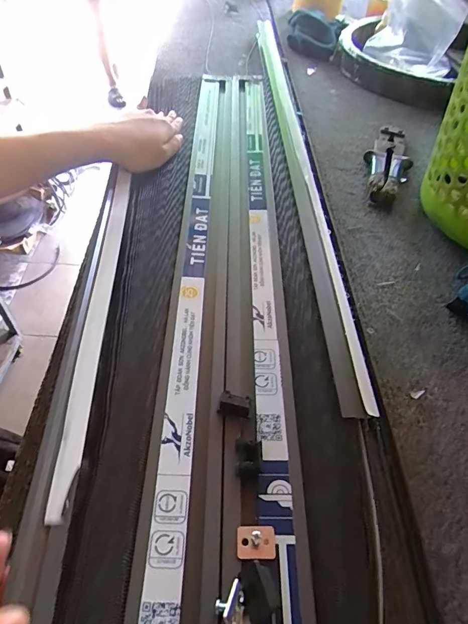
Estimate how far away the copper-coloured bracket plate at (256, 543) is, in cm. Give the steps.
Endpoints: (236, 543), (275, 543)
True size: about 2.2 cm
Size in the image = 275 - 236 = 39 px
Focal length: about 400 px
Distance = focal length * true size / size in the image = 400 * 2.2 / 39 = 22.6 cm
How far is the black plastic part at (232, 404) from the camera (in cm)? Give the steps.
Endpoints: (218, 405), (250, 405)
True size: about 2.2 cm
Size in the image = 250 - 218 = 32 px
Distance = focal length * true size / size in the image = 400 * 2.2 / 32 = 27.5 cm
